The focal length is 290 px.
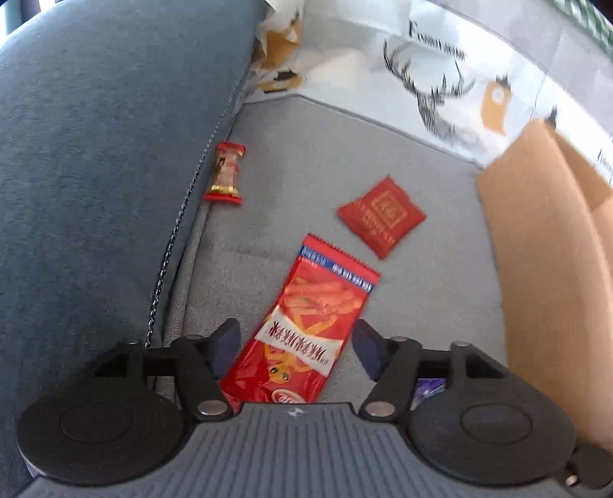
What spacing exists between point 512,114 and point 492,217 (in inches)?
12.57

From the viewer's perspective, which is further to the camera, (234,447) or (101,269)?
(101,269)

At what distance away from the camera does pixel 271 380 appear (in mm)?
164

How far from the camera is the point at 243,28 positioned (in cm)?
20.6

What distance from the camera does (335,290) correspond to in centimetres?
19.8

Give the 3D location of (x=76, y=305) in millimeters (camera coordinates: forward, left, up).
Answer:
(71, 72, -16)

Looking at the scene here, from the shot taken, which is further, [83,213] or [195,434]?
[83,213]

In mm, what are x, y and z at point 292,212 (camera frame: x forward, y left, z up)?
(230, 4, 36)

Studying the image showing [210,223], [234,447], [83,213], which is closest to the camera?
[234,447]

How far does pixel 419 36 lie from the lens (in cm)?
31.9

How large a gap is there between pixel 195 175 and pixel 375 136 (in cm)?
20.8

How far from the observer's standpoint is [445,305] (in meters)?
0.221

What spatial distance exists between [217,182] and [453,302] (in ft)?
0.748

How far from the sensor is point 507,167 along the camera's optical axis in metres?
0.251

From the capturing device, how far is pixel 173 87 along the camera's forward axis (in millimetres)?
118

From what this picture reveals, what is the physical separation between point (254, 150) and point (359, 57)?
26.4 centimetres

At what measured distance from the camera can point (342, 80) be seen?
1.072 ft

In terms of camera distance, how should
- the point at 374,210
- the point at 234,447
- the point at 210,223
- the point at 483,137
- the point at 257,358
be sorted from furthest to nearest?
the point at 483,137, the point at 374,210, the point at 210,223, the point at 257,358, the point at 234,447

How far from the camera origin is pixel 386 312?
207 mm

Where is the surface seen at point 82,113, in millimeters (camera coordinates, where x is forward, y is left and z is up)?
(70, 77, 51)

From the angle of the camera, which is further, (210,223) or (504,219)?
(504,219)

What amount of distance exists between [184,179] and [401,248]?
0.595 ft

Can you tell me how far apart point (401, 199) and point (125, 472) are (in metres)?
0.269
